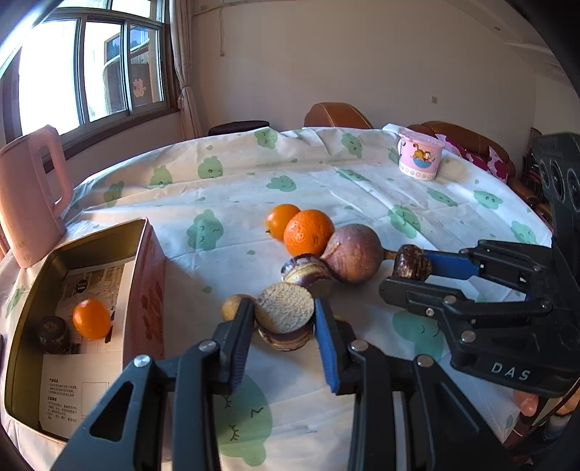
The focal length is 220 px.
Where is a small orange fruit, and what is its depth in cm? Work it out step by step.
Location: (278, 218)
Endpoints: (270, 235), (289, 204)
Size in pixels = √((289 − 270)² + (235 − 204)²) = 36 px
Physical size ≈ 3.6 cm
Distance from the camera = focal length × physical size ÷ size in pixels = 220 × 3.6 ÷ 36 = 22.0 cm
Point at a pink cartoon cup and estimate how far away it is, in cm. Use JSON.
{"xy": [419, 151], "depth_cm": 33.5}
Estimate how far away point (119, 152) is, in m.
1.10
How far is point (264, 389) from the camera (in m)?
0.11
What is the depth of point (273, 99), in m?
2.00
